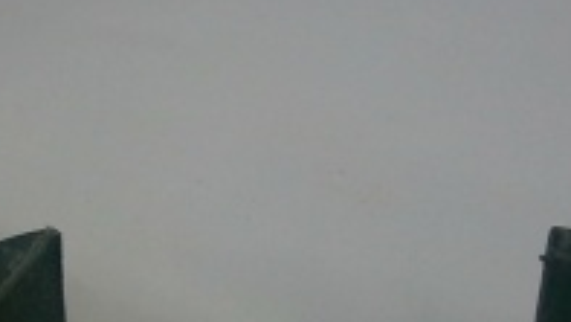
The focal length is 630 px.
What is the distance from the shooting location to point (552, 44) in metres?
0.26

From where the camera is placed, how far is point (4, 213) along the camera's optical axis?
0.837 ft

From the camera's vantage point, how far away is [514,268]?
0.620 feet

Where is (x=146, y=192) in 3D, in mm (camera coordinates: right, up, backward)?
(-55, -13, -246)

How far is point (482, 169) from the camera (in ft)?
0.72

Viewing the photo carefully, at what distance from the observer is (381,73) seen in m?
0.27

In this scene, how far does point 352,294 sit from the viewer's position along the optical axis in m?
0.19

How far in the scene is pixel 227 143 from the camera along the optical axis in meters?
0.26

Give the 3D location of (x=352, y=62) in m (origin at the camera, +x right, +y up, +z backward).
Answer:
(0.028, 0.042, -0.279)

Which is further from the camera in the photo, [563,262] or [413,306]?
[413,306]

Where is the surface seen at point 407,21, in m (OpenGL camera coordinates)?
(0.054, 0.061, -0.293)

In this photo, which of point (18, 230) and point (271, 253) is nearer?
point (271, 253)

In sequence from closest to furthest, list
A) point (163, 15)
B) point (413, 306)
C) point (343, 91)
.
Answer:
point (413, 306) → point (343, 91) → point (163, 15)

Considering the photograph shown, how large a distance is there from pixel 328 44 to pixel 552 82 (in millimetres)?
96

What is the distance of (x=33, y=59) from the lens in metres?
0.34

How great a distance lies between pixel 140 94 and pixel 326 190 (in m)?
0.12

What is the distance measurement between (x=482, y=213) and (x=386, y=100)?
69 mm

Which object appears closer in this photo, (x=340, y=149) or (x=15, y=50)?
(x=340, y=149)

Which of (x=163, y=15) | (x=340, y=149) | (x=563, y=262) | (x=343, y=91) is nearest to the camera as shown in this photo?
(x=563, y=262)

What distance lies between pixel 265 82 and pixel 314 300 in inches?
4.65

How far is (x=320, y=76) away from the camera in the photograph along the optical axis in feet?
0.91

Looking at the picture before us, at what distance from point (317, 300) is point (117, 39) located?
0.21 m

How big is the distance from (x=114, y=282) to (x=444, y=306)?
0.11 m
